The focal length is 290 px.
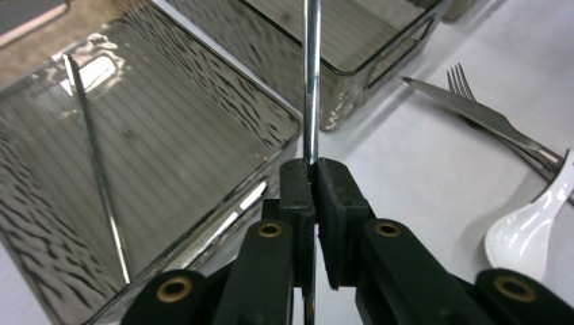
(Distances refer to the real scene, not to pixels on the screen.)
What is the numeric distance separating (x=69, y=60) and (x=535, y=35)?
1.566ft

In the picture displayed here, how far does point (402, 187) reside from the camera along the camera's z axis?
23.8cm

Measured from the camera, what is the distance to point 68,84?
273 millimetres

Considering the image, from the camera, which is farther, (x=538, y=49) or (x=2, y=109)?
(x=538, y=49)

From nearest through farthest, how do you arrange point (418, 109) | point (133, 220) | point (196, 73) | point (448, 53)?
point (133, 220)
point (196, 73)
point (418, 109)
point (448, 53)

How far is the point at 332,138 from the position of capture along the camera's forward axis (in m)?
0.26

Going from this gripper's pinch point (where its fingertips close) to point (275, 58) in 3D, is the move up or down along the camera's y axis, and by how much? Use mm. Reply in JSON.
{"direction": "up", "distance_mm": 90}

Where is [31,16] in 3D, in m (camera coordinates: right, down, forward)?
(-0.229, -0.131, 0.262)

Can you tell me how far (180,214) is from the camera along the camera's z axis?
0.22 metres

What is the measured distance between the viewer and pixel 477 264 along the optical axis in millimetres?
214

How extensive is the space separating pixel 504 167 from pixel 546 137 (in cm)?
5.5

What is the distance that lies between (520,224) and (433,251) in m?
0.07

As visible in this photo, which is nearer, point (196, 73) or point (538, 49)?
point (196, 73)

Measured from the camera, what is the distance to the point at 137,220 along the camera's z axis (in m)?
0.22

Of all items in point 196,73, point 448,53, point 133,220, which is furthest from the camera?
point 448,53

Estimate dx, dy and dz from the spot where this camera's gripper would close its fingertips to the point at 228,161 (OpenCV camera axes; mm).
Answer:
(-58, -8, 129)

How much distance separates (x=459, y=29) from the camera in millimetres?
313

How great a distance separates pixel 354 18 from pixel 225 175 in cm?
21.9

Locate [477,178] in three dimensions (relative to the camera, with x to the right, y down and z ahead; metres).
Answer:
(0.158, 0.013, 0.242)

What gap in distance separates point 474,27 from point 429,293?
36.0cm

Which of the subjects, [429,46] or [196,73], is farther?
[429,46]

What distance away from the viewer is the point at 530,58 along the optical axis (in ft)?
0.97

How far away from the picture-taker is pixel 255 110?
21.0 centimetres

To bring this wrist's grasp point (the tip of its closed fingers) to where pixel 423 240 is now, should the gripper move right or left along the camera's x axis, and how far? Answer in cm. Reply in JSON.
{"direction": "right", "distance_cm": 9.3}

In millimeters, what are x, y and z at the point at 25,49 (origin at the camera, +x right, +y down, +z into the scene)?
(-241, -104, 268)

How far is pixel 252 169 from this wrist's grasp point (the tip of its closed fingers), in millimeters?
132

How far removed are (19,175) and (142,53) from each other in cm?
14.9
